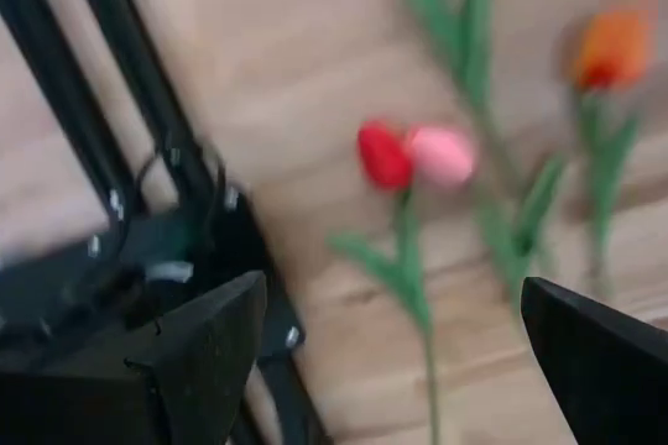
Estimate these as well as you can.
Please say if the stem at 431,359 is on the left or right of the tool.
A) left
B) right

B

What is the depth gap between the gripper fingertips and the stem at 431,359, along the approach direction only?
A) 16 cm
B) 10 cm
C) 4 cm
D) 6 cm

A

Vertical misalignment, gripper frame, to the stem at 431,359: how much and which way?
A) down 15 cm
B) up 15 cm

A

